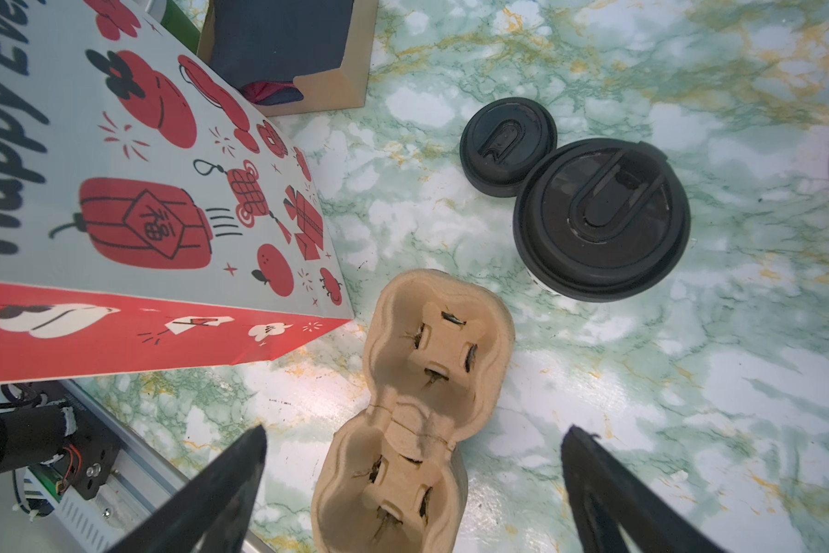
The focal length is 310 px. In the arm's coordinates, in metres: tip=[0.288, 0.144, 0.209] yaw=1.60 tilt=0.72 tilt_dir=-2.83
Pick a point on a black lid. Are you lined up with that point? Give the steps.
Black lid: pixel (600, 215)
Spot straight below the gripper: (454, 385)
Error right in the image ≈ 0.088 m
Error up in the image ≈ 0.091 m
Image right, in the arm's axes = (cos(yaw), sin(yaw)) = (cos(1.60), sin(1.60)) = (-0.029, 1.000)
Image up, in the arm's axes = (-sin(yaw), cos(yaw)) = (-1.000, -0.029)
Move = error right · image right + error up · image up = 0.088 · (-0.029, 1.000) + 0.091 · (-1.000, -0.029) = (-0.094, 0.085) m
Target = tip + move = (0.288, 0.144) + (-0.094, 0.085) = (0.194, 0.229) m
Distance to move = √((-0.094)² + 0.085²) = 0.127 m
Lined up (within 0.02 m)? 0.127 ≥ 0.02, so no
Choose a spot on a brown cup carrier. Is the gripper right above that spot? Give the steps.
Brown cup carrier: pixel (427, 344)
Spot straight below the gripper: (454, 385)
Error right in the image ≈ -0.021 m
Error up in the image ≈ 0.030 m
Image right, in the arm's axes = (cos(yaw), sin(yaw)) = (cos(1.60), sin(1.60)) = (-0.029, 1.000)
Image up, in the arm's axes = (-sin(yaw), cos(yaw)) = (-1.000, -0.029)
Move = error right · image right + error up · image up = -0.021 · (-0.029, 1.000) + 0.030 · (-1.000, -0.029) = (-0.029, -0.022) m
Target = tip + move = (0.288, 0.144) + (-0.029, -0.022) = (0.259, 0.122) m
Distance to move = √((-0.029)² + (-0.022)²) = 0.036 m
Lined up (within 0.02 m)? 0.036 ≥ 0.02, so no
